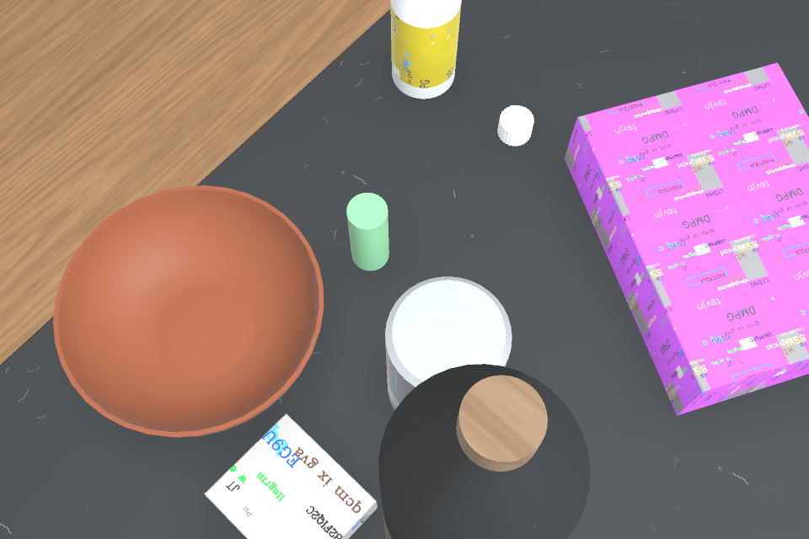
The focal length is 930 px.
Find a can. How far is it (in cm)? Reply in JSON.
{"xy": [442, 332], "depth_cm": 54.0}
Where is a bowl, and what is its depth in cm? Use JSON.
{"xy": [189, 311], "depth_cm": 65.8}
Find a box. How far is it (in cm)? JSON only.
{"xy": [291, 490], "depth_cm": 58.6}
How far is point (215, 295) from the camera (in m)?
0.663
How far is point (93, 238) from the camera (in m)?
0.627
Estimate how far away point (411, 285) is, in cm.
67.1
